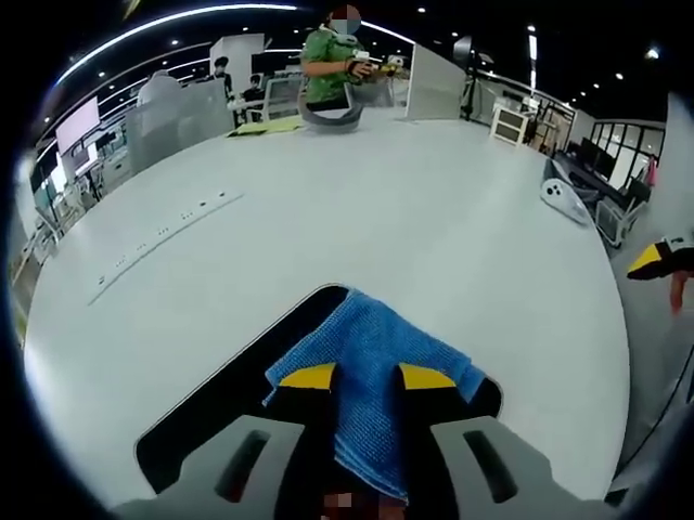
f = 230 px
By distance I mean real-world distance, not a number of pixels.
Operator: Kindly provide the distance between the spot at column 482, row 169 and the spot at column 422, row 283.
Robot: roughly 41.1cm
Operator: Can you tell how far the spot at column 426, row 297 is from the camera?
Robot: Estimated at 18.4cm.
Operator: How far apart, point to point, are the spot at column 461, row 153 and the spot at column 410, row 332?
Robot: About 56.4cm, straight-line.
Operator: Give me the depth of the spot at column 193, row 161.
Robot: About 44.0cm from the camera.
